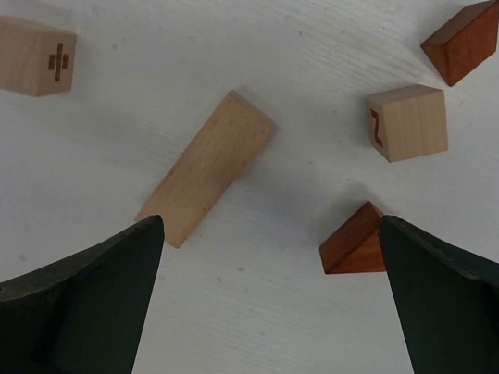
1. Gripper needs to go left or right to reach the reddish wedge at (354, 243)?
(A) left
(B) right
B
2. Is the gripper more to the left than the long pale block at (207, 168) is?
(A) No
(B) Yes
A
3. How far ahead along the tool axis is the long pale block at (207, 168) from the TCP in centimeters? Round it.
5 centimetres
